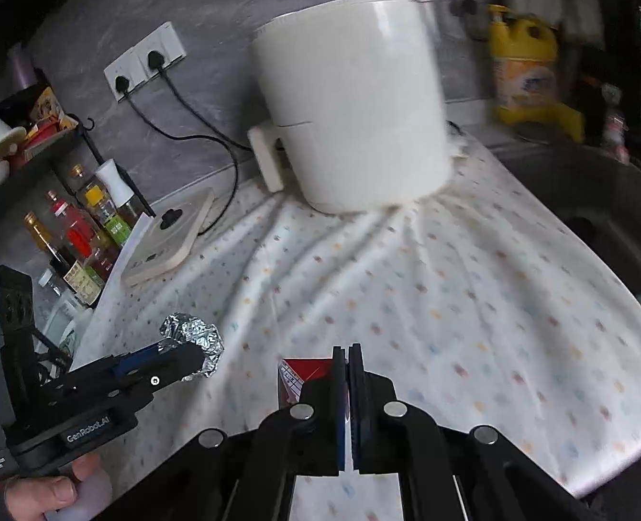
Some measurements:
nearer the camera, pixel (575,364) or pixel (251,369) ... pixel (575,364)
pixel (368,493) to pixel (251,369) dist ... 0.15 meters
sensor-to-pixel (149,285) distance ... 0.44 meters
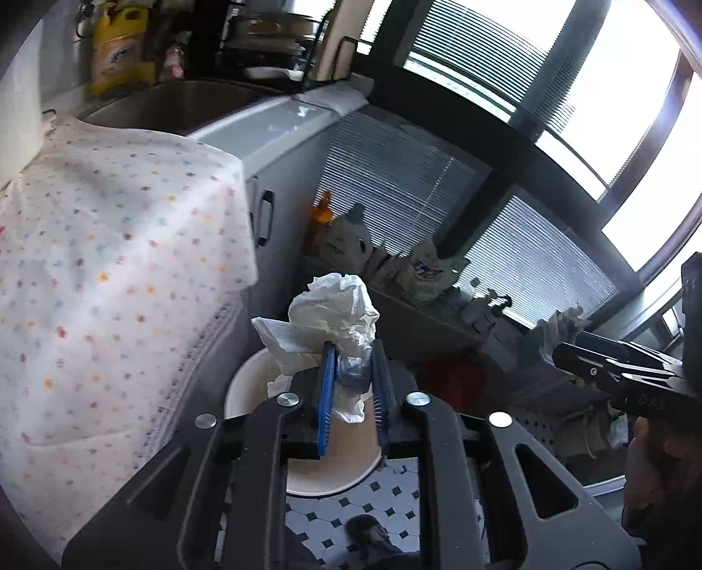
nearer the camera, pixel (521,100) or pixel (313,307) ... pixel (313,307)
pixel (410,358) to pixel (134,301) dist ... 1.18 meters
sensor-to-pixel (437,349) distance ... 1.08 meters
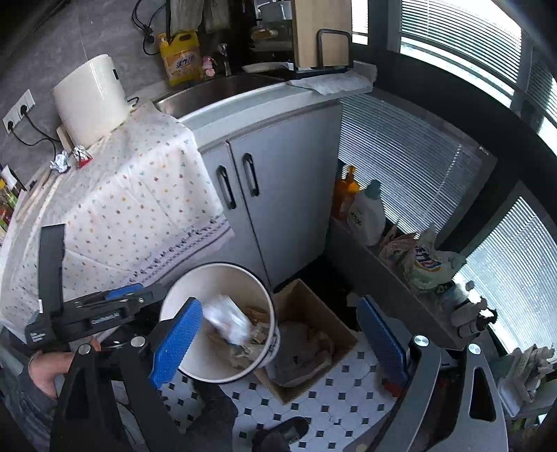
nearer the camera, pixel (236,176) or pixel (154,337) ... pixel (154,337)
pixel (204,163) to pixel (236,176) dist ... 0.09 meters
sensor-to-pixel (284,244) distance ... 0.78 meters
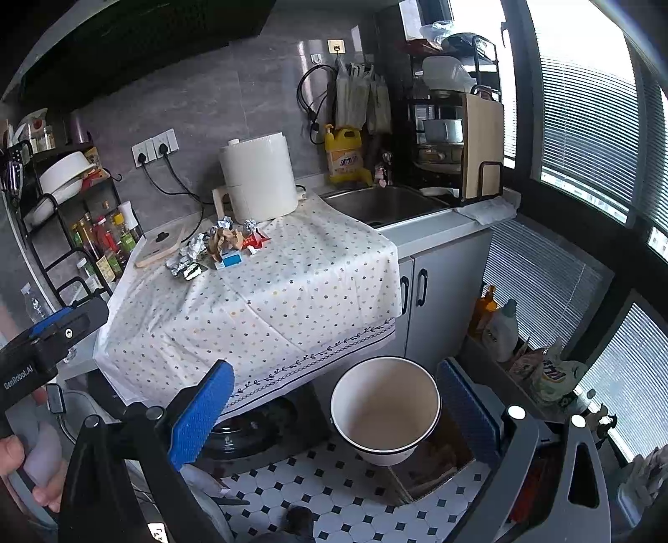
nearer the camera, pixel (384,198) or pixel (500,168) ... pixel (500,168)
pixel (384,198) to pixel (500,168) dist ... 0.44 meters
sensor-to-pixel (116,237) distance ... 0.61 meters
